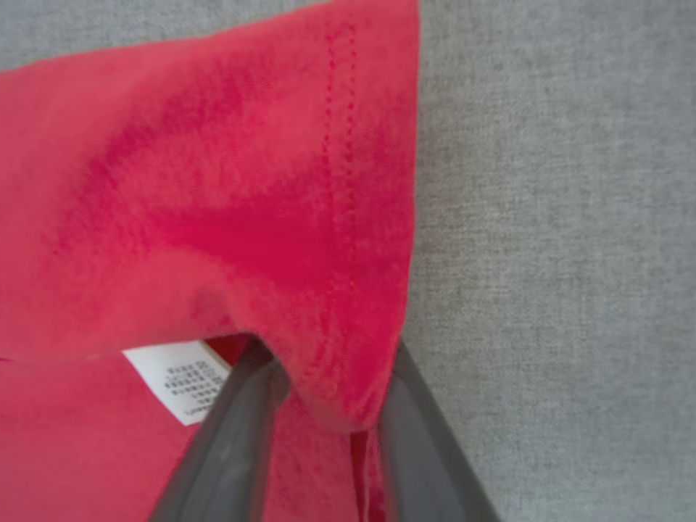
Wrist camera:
(1) How far back from the lens is the spot at column 467, row 291? Use a full sentence.
Solution: The spot at column 467, row 291 appears at a camera distance of 3.5 inches.
(2) More than 8 inches between the camera and the spot at column 435, row 19? Yes or no?
Solution: no
(3) How far away from the viewer does the spot at column 541, row 199 sit? Use a full sentence.
Solution: The spot at column 541, row 199 lies at roughly 3.4 inches from the camera.
(4) Is the gap between the camera and the spot at column 51, row 491 smaller than 2.9 inches? Yes or no?
Solution: no
(5) The spot at column 541, row 199 and the spot at column 680, row 439: distance? Use a full sentence.
Solution: In the real scene, the spot at column 541, row 199 and the spot at column 680, row 439 are separated by 2.8 inches, point to point.
(6) If you stretched a string from the spot at column 51, row 491 straight to the spot at column 489, row 259, how long would it be? Use a full sentence.
Solution: The vector from the spot at column 51, row 491 to the spot at column 489, row 259 has a length of 5.8 inches.
